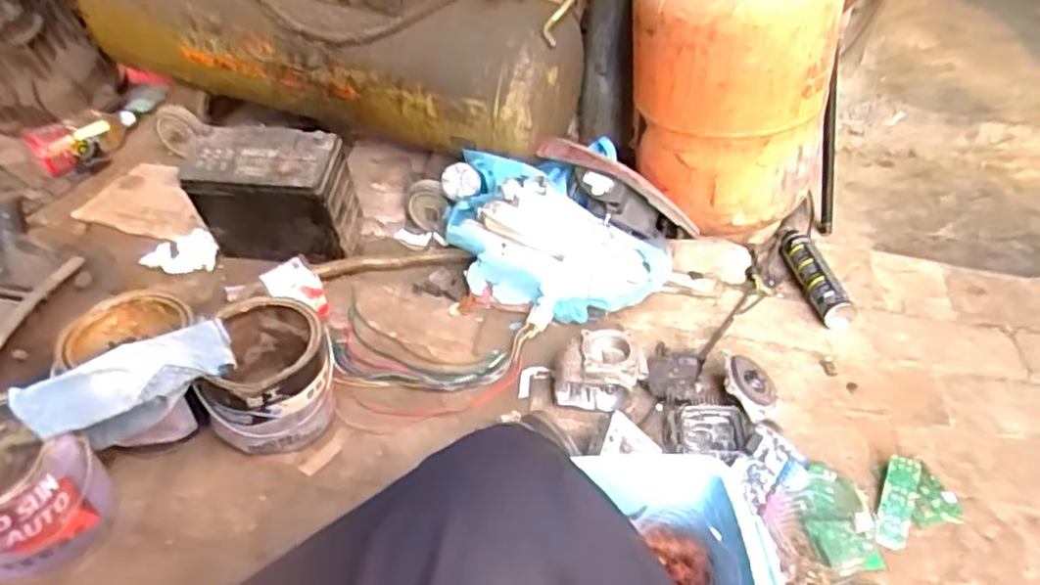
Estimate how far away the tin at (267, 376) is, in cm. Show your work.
Edges: (263, 296), (263, 454)
True size ≈ 20.6 cm
Size in pixels = 454 - 296 = 158 px
Focal length ≈ 700 px
Distance = focal length × true size / size in pixels = 700 × 20.6 / 158 = 91.3 cm
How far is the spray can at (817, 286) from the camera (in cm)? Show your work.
Edges: (785, 232), (846, 327)
True size ≈ 18.2 cm
Size in pixels = √((846 - 785)² + (327 - 232)²) = 113 px
Distance = focal length × true size / size in pixels = 700 × 18.2 / 113 = 112.7 cm
